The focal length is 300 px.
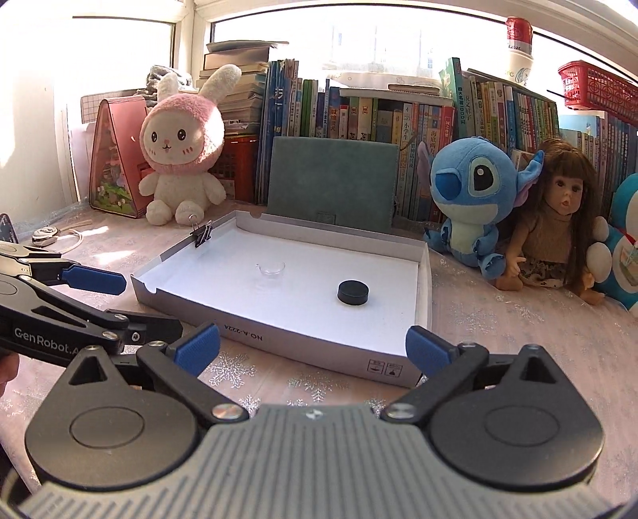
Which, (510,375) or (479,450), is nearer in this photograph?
(479,450)

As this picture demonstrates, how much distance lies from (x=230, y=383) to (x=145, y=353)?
0.511ft

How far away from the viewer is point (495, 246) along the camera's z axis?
37.1 cm

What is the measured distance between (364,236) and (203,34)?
0.82 metres

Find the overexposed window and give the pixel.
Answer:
(359, 36)

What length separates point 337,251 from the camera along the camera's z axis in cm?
41.8

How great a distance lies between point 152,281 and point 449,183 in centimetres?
38.9

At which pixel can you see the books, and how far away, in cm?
(359,116), 49.6 cm

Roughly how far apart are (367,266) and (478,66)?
1.831 feet

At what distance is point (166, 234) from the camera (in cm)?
44.2

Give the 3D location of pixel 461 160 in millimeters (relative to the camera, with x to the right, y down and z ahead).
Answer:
(191, -123, 342)

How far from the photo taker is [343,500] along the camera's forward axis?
34 mm

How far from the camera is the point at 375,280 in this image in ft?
1.17

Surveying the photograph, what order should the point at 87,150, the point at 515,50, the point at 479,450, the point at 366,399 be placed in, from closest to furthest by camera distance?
the point at 479,450
the point at 366,399
the point at 515,50
the point at 87,150

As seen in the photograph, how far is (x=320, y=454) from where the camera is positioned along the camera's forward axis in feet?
0.14

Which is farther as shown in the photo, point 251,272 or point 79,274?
point 251,272

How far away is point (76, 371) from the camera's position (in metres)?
0.06

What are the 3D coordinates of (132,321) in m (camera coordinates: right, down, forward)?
(-0.100, 0.036, 0.138)

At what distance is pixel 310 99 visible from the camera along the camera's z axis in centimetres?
50.1
